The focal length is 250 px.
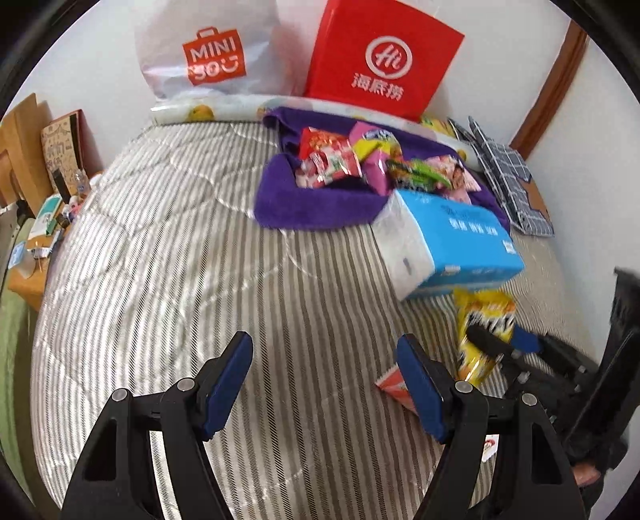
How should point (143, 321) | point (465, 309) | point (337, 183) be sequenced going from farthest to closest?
point (337, 183) > point (465, 309) > point (143, 321)

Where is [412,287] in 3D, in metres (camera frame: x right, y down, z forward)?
(0.070, 0.012, 0.188)

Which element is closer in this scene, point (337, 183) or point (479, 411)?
point (479, 411)

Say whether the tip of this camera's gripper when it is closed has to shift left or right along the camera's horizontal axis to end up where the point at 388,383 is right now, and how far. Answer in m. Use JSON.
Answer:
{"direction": "right", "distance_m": 0.046}

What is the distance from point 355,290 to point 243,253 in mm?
98

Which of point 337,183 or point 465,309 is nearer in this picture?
point 465,309

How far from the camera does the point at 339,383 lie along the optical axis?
0.156m

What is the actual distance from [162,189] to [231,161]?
9.1cm

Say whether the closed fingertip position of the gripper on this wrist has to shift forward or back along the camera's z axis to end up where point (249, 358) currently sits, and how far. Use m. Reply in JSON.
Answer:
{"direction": "back", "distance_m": 0.025}

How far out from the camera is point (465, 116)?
0.503m

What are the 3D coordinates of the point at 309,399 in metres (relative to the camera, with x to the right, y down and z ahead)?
(-0.010, 0.083, 0.146)

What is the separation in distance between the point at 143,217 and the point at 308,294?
17.8cm

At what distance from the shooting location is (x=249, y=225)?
0.698 feet

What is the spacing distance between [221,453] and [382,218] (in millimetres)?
233

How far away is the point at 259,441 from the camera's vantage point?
12.2cm

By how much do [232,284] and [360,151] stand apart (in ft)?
0.607

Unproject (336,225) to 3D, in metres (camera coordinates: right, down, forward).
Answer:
(0.011, -0.044, 0.226)

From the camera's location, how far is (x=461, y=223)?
196 millimetres

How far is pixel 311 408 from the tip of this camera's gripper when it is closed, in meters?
0.055

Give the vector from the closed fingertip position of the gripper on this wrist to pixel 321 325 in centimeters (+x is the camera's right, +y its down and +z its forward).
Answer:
(-0.2, 0.4, 4.7)

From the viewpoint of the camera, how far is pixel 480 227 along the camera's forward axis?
0.207m

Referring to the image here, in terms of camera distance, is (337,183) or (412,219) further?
(337,183)

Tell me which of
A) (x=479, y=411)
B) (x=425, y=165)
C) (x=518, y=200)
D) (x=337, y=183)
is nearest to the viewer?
(x=479, y=411)

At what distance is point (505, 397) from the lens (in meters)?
0.108

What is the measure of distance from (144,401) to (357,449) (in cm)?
13.3

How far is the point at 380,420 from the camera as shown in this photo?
14.7cm

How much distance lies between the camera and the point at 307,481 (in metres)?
0.114
